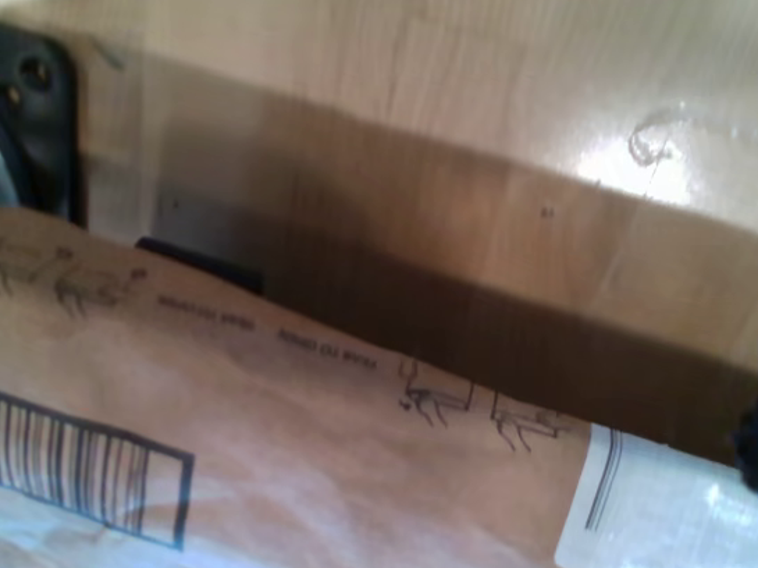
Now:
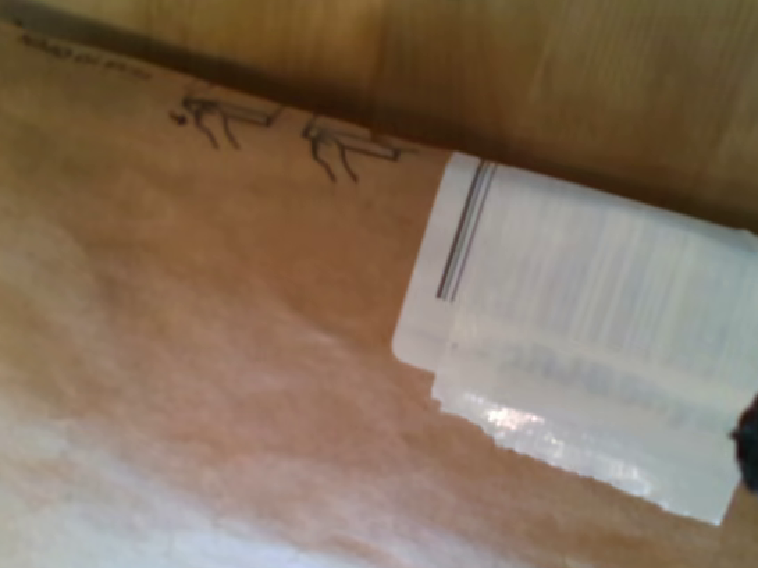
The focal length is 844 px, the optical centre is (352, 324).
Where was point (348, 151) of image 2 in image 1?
[522, 429]
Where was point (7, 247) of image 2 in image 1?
[277, 481]
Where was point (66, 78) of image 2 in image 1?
[318, 370]
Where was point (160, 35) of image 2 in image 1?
[301, 224]
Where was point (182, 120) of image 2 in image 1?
[408, 406]
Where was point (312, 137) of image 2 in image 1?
[497, 418]
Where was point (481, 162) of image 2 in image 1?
[611, 434]
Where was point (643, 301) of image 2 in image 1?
[720, 534]
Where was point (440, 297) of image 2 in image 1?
[587, 528]
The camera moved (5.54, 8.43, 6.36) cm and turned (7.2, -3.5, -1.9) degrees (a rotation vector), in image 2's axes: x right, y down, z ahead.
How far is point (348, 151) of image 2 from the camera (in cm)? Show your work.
In image 1: (522, 429)
Lens distortion: small
Without the rotation = (522, 429) rotated by (-7.2, 3.5, 1.9) degrees = (576, 548)
Parallax in y = 548 − 151 = 397 px
Pixels from centre = 548 − 324 = 224 px
Depth = (focal length × move down − pixels from centre × move ahead) / parallax = (844 × 8.43 − 224 × 6.36) / 397 = (7114.92 − 1424.64) / 397 = 5690.28 / 397 = 14.3 cm
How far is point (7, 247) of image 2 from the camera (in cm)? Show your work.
In image 1: (277, 481)
Lens distortion: small
Without the rotation = (277, 481) rotated by (-7.2, 3.5, 1.9) degrees = (320, 591)
Parallax in y = 591 − 247 = 344 px
Pixels from centre = 591 − 324 = 267 px
Depth = (focal length × move down − pixels from centre × move ahead) / parallax = (844 × 8.43 − 267 × 6.36) / 344 = (7114.92 − 1698.12) / 344 = 5416.8 / 344 = 15.7 cm
